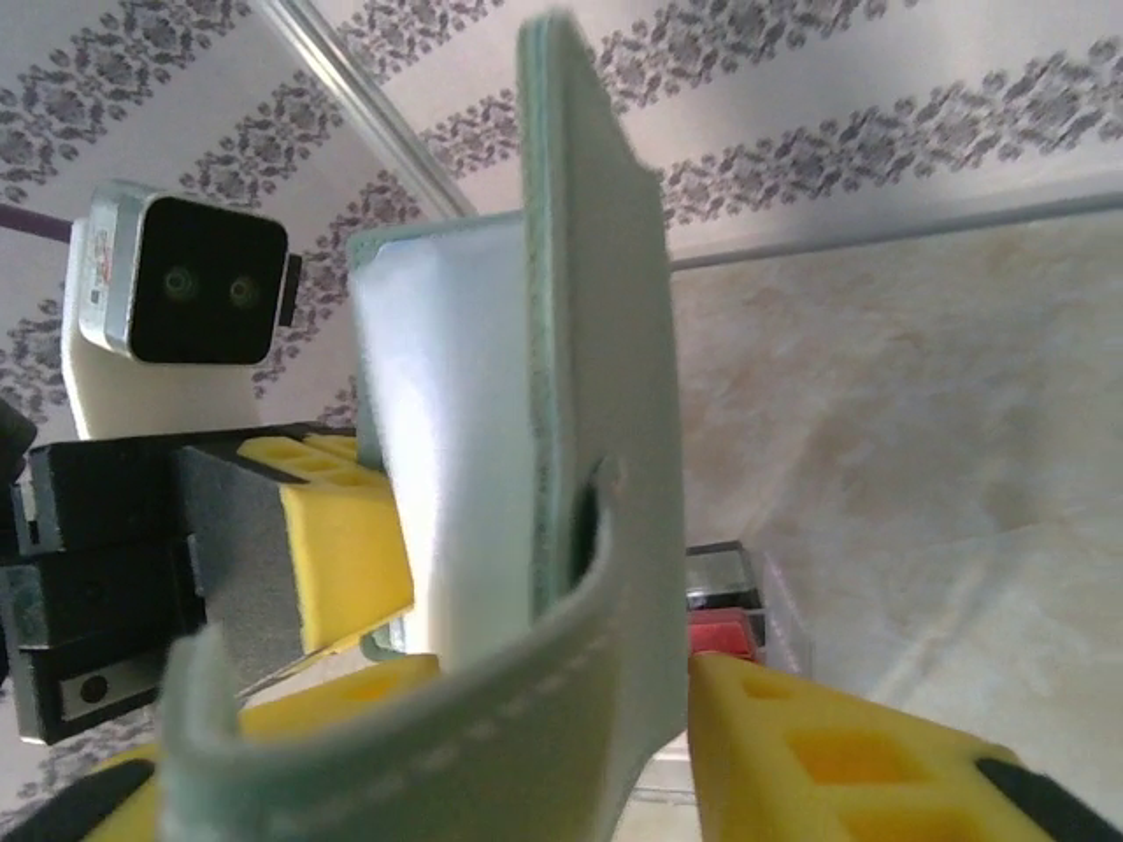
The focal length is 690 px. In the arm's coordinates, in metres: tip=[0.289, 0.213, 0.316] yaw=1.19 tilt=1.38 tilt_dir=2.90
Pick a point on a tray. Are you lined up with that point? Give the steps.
Tray: pixel (736, 606)
Spot straight below the gripper: below the picture
Gap right in the picture ≈ -0.051 m
Gap up in the picture ≈ 0.181 m
Picture right, in the arm's axes = (cos(yaw), sin(yaw)) = (cos(1.19), sin(1.19)) = (0.372, 0.928)
Picture up, in the arm's axes = (-sin(yaw), cos(yaw)) = (-0.928, 0.372)
Move = gap right * picture right + gap up * picture up = -0.051 * (0.372, 0.928) + 0.181 * (-0.928, 0.372) = (-0.187, 0.020) m
Goal = tip + move = (0.289, 0.213) + (-0.187, 0.020) = (0.102, 0.233) m
Length of the move = sqrt((-0.187)^2 + 0.020^2) = 0.188 m
Lined up (within 0.02 m)? 0.188 >= 0.02, so no
